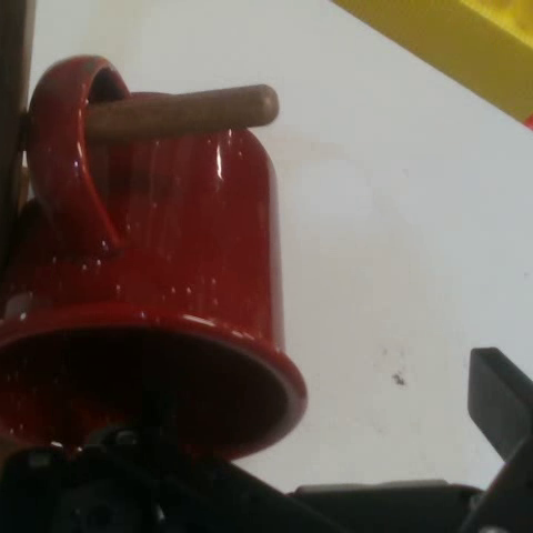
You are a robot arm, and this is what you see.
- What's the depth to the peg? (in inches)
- about 5.9 in
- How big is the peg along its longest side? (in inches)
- about 1.7 in
